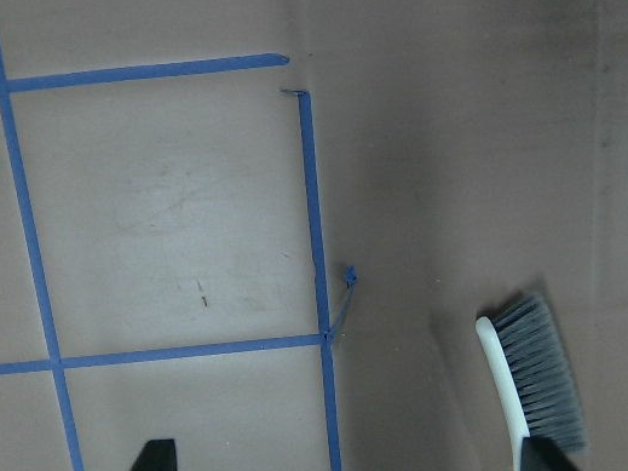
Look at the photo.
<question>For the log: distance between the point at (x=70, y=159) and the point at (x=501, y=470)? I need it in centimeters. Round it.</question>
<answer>roughly 48 centimeters</answer>
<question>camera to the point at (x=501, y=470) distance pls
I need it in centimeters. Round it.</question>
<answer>roughly 53 centimeters</answer>
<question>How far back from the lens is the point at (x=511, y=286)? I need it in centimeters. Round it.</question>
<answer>roughly 49 centimeters</answer>
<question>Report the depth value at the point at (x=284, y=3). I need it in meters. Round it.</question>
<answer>roughly 0.45 meters</answer>
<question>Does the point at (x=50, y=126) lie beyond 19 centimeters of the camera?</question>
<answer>yep</answer>
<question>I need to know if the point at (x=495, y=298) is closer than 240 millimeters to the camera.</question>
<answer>nope</answer>
